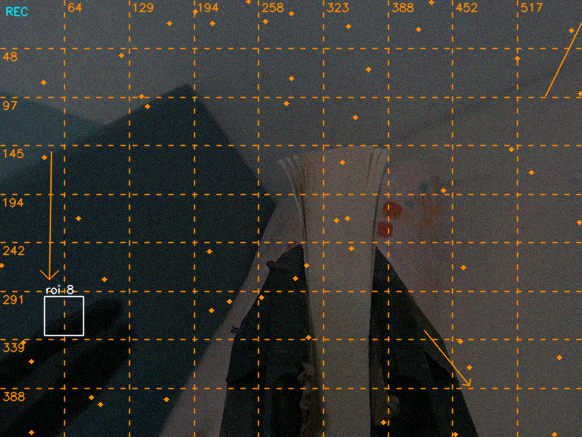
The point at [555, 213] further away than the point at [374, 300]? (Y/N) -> Y
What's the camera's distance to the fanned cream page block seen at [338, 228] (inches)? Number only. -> 3.6
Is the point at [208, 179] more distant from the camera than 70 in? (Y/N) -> N
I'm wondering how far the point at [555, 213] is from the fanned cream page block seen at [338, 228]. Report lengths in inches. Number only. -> 22.6
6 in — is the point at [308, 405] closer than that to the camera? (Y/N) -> Y
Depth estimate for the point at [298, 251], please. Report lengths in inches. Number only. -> 4.1
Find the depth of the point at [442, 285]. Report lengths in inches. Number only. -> 21.4
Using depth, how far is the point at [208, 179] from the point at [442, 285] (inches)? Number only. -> 24.8
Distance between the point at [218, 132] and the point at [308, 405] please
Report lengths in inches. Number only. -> 42.2
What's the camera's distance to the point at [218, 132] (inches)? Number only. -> 42.5
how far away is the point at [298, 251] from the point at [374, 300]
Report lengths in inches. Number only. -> 1.2
